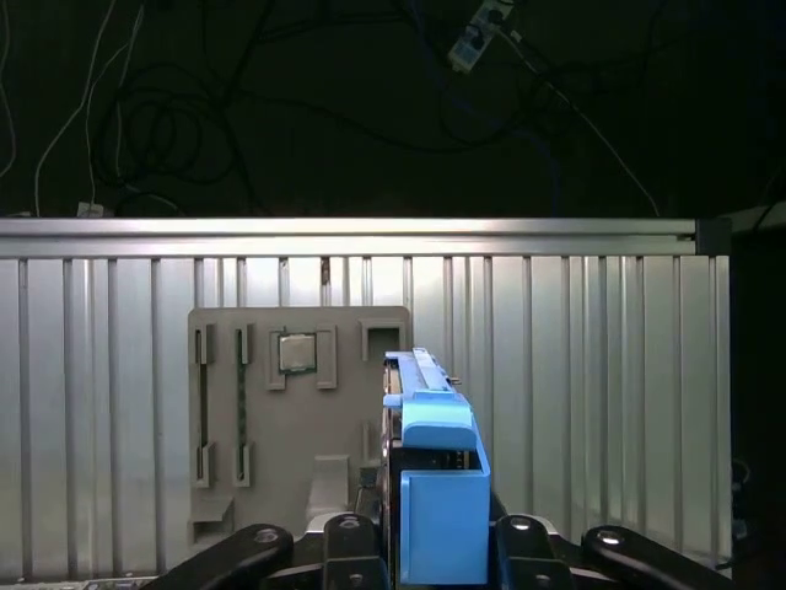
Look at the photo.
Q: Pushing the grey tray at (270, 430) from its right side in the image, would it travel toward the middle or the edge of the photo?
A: the edge
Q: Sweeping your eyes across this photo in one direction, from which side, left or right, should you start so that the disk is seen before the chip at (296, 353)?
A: right
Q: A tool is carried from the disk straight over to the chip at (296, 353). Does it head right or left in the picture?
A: left
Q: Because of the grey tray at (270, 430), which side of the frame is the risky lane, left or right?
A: left
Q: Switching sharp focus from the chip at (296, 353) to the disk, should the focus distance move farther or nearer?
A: nearer
